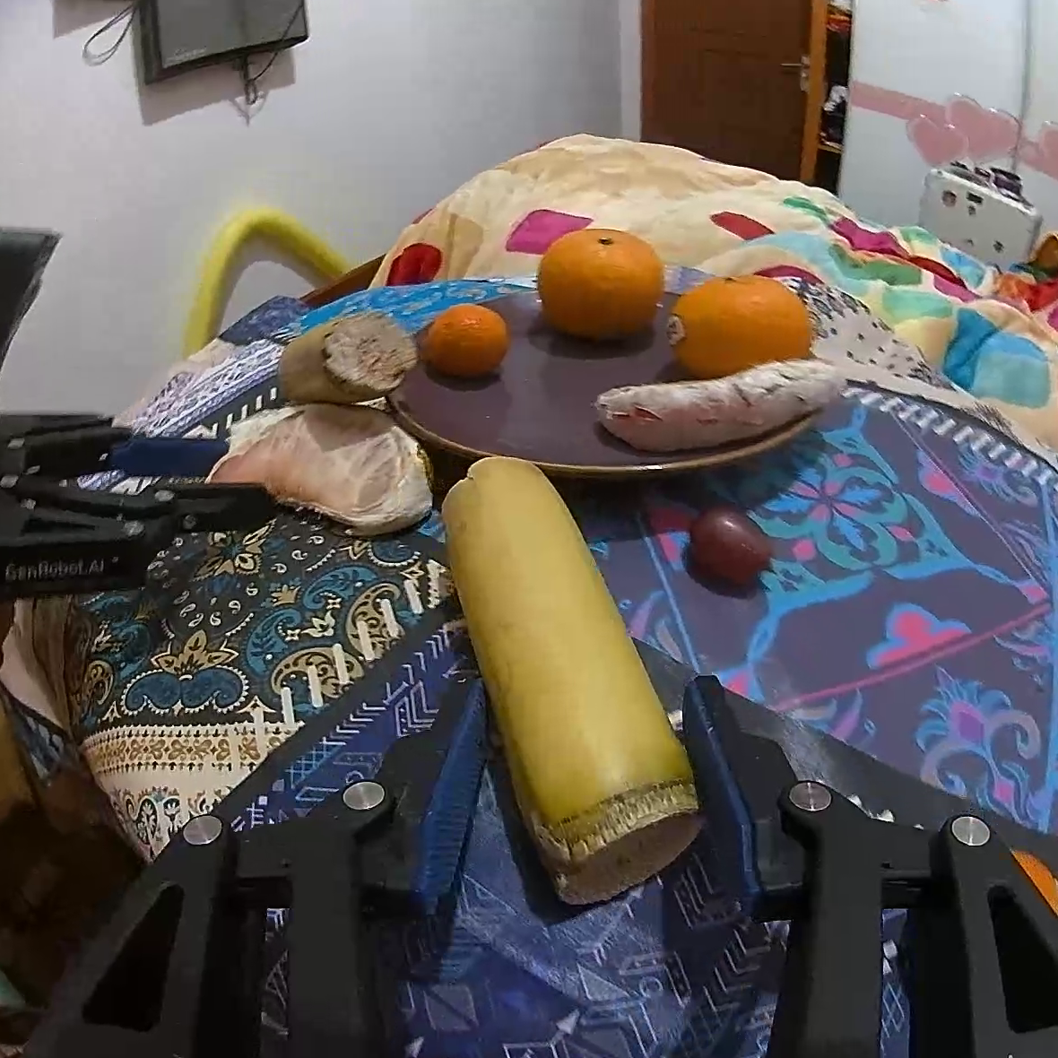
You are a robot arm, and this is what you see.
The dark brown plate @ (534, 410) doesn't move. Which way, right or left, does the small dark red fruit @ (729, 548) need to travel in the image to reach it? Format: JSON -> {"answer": "left"}
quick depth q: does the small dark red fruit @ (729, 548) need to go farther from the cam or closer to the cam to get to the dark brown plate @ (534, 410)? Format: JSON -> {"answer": "farther"}
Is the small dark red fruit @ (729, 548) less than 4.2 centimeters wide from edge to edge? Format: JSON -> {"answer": true}
